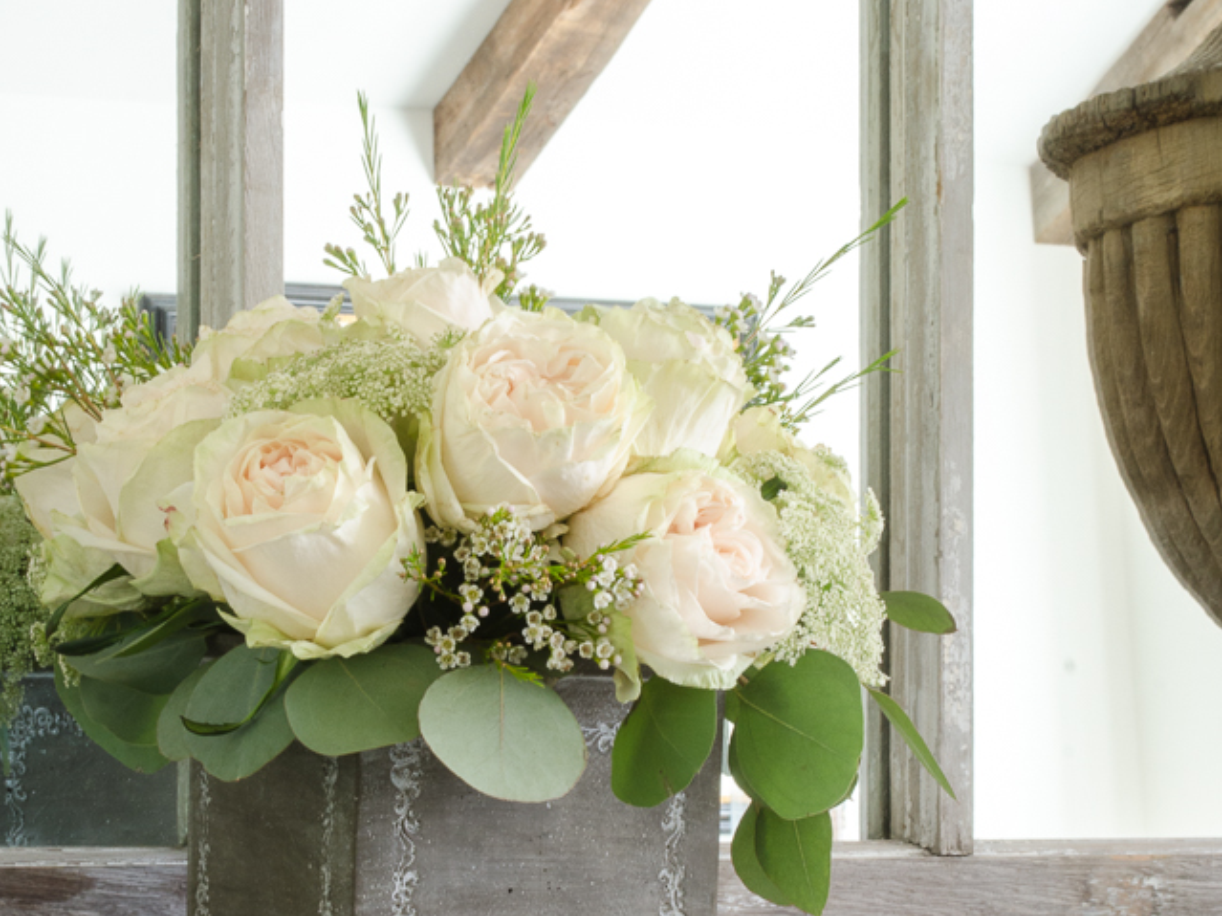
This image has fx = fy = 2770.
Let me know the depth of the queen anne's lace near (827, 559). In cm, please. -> 108.5 cm.
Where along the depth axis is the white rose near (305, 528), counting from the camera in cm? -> 100.0 cm.
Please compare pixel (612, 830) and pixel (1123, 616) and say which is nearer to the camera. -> Pixel (612, 830).
